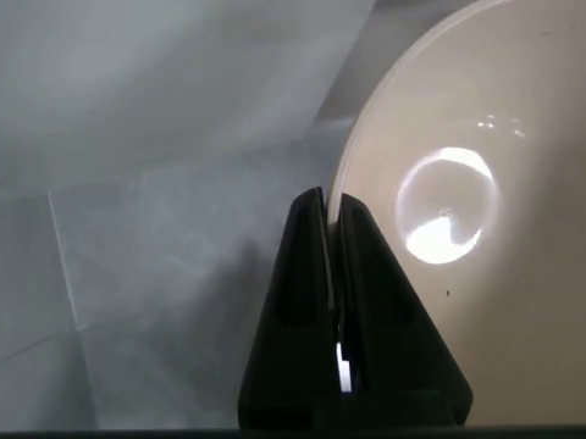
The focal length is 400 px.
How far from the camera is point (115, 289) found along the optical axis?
69.7 cm

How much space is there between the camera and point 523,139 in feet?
0.538

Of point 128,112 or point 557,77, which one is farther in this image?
point 128,112

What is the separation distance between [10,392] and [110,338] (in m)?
0.210

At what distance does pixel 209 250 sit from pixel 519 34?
2.114ft

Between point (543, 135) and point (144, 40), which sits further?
point (144, 40)

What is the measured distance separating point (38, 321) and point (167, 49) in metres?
0.476

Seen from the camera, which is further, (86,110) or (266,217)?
(266,217)

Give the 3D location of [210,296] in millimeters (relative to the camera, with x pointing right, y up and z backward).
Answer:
(-147, -139, -719)

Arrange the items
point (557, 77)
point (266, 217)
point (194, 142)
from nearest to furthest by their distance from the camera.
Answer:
point (557, 77) → point (194, 142) → point (266, 217)

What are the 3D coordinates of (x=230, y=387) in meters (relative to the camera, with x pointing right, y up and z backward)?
(-0.113, -0.304, -0.720)

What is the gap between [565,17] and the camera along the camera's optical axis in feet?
0.406

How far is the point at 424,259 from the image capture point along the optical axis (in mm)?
174

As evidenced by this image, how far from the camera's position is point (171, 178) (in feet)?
2.356

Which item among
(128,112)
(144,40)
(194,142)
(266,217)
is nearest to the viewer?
(144,40)

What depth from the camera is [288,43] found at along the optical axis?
12.72 inches

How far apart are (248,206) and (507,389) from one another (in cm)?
61.4

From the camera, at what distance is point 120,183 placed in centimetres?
70.4

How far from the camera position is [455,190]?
0.567ft

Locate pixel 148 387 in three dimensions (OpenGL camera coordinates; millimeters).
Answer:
(-253, -295, -697)

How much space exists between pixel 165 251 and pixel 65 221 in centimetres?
17.3

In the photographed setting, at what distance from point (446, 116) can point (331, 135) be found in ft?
2.038

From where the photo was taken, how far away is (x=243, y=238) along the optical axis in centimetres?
73.2
